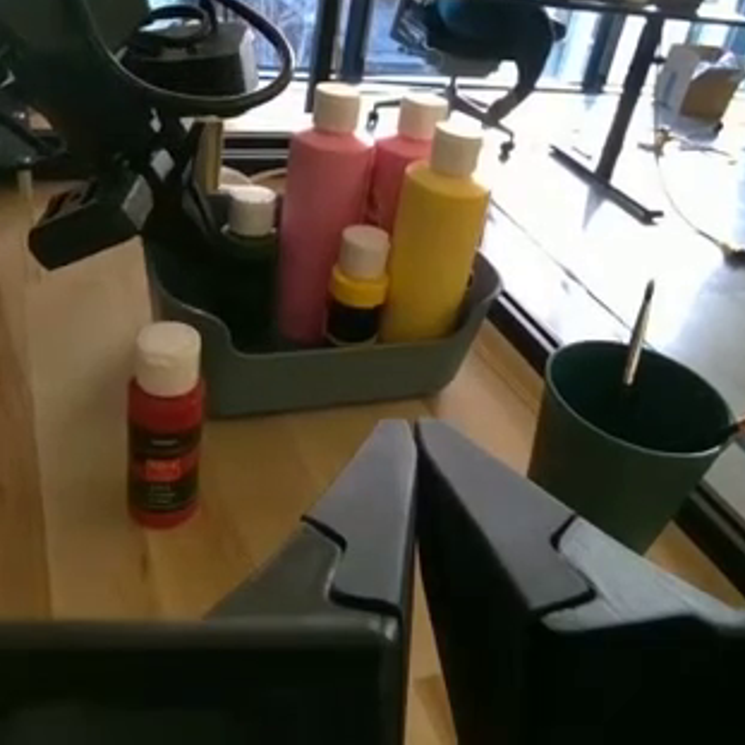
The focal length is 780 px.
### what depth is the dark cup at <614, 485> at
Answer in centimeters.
32.2 centimeters from the camera.

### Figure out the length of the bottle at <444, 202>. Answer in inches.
Around 5.0 inches, longest side.

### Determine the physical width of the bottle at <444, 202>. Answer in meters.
I'd put it at 0.046 meters.

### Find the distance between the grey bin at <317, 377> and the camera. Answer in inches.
I'd say 17.3 inches.

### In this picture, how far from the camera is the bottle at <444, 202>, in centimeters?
Looks like 41.8 centimeters.

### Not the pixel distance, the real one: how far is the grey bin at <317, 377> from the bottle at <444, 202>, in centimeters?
Looks like 12.0 centimeters.

